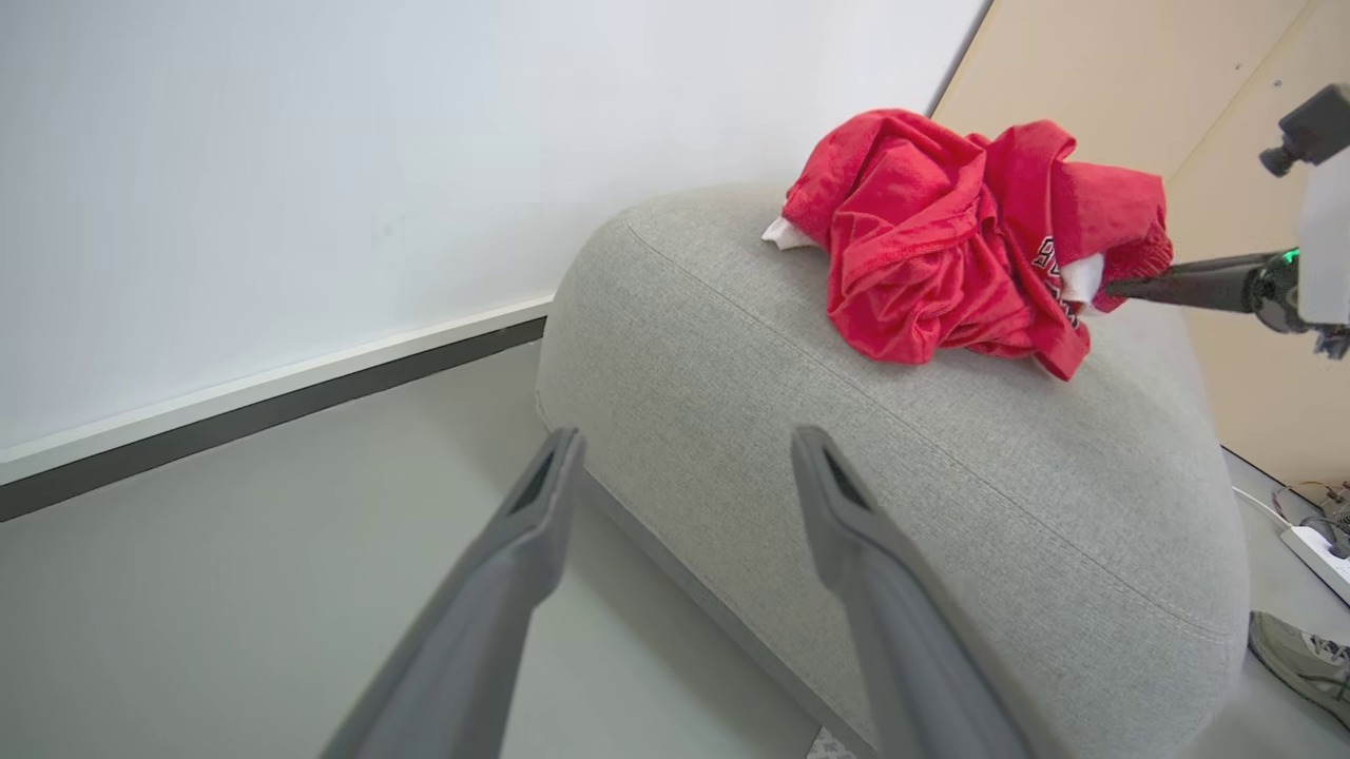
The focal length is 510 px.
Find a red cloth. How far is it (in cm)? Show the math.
Pixel: (949, 217)
Endpoints: (792, 222), (1168, 262)
Apparent size = sqrt((1168 - 792)**2 + (262 - 222)**2) = 378 px
True size ~ 23.1 cm
Depth = focal length * true size / apparent size = 510 * 23.1 / 378 = 31.2 cm
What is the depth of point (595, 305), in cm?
41.3
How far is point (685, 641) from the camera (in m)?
0.50
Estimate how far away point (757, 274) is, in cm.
37.4
